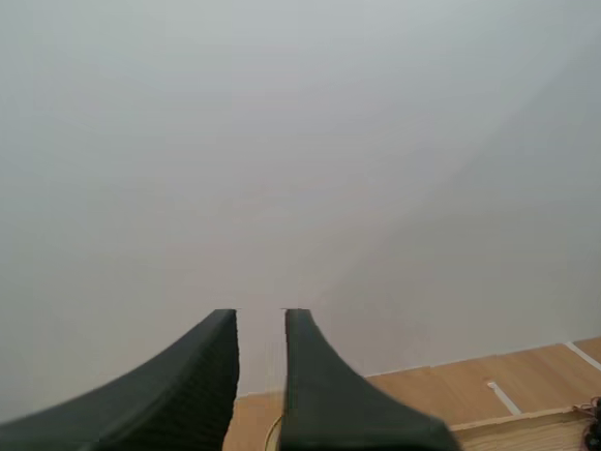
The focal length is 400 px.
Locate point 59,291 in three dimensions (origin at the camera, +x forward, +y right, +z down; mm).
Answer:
(540, -324, 88)

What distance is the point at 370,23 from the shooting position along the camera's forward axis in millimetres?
487

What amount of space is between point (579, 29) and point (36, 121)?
0.694 m

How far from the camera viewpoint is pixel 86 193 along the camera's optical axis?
0.507 metres

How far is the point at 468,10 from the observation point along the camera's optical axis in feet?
1.627

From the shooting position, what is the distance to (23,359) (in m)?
0.562

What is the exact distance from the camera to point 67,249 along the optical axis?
525 millimetres

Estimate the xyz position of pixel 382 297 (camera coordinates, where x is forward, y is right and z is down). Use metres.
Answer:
(0.588, 0.120, 0.105)

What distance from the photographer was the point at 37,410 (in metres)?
0.585

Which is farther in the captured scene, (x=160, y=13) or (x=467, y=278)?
(x=467, y=278)

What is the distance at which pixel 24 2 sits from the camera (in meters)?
0.439

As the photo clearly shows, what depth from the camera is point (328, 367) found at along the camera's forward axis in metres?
0.080

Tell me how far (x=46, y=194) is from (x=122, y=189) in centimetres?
9.3

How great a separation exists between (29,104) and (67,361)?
1.145 ft

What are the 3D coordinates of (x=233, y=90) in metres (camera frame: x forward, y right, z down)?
(0.490, -0.082, -0.165)

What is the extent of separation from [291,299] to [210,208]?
6.76 inches

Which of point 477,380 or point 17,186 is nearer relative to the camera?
point 17,186

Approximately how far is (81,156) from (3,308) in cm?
24.0

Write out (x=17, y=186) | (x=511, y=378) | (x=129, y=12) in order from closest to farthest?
(x=129, y=12) → (x=17, y=186) → (x=511, y=378)

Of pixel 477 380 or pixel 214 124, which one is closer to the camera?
pixel 214 124

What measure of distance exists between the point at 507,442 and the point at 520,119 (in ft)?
1.343

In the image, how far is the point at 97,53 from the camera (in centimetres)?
46.1

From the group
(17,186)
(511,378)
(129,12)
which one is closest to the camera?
(129,12)
